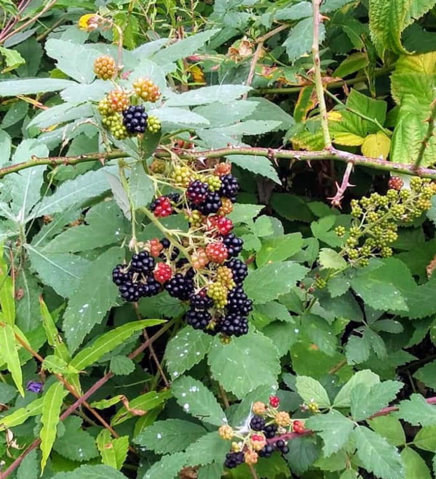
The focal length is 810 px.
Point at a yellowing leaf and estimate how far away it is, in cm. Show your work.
Pixel: (376, 145)
Edges: (362, 149), (390, 143)
Size in pixels = sqrt((390 - 362)**2 + (149 - 143)**2) = 29 px
Physical size ~ 3.0 cm
Distance from the camera = focal length * physical size / size in pixels = 810 * 3.0 / 29 = 83.8 cm
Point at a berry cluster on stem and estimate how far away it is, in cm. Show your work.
Pixel: (260, 434)
Edges: (226, 456), (314, 403)
Size in pixels = sqrt((314 - 226)**2 + (456 - 403)**2) = 103 px
Physical size ~ 7.8 cm
Distance from the camera = focal length * physical size / size in pixels = 810 * 7.8 / 103 = 61.3 cm
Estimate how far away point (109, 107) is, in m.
0.536
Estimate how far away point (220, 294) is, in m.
0.569
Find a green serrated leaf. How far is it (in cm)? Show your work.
Pixel: (109, 342)
Edges: (70, 364), (161, 319)
Size in pixels = sqrt((161 - 70)**2 + (364 - 319)**2) = 102 px
Physical size ~ 8.0 cm
Distance from the camera = focal length * physical size / size in pixels = 810 * 8.0 / 102 = 63.5 cm
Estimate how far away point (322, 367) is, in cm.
72.7
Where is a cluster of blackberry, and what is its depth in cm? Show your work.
Pixel: (207, 248)
Edges: (188, 165), (224, 336)
Size in pixels = sqrt((224 - 188)**2 + (336 - 165)**2) = 175 px
Physical size ~ 12.7 cm
Distance from the camera = focal length * physical size / size in pixels = 810 * 12.7 / 175 = 58.8 cm
